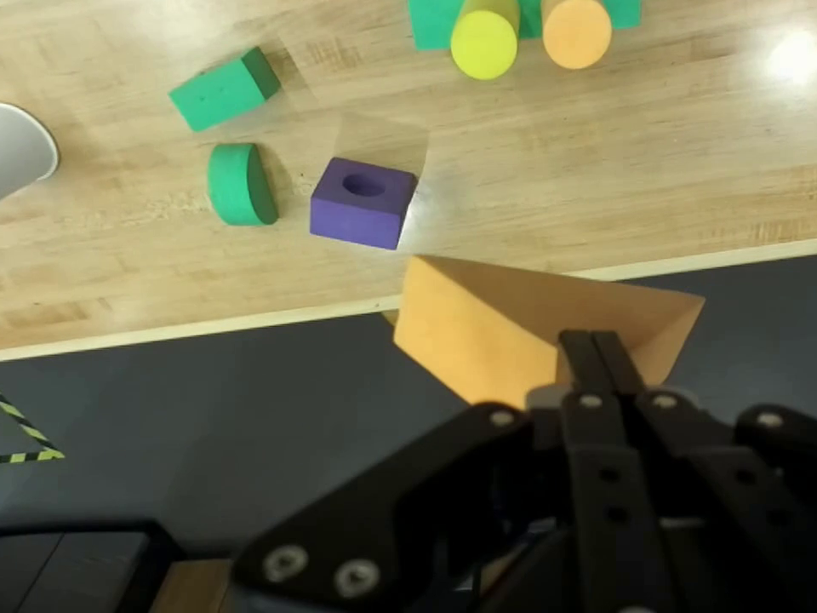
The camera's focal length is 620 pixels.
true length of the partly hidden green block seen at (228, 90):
82 mm
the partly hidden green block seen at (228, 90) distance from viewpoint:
500 mm
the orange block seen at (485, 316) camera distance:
195 mm
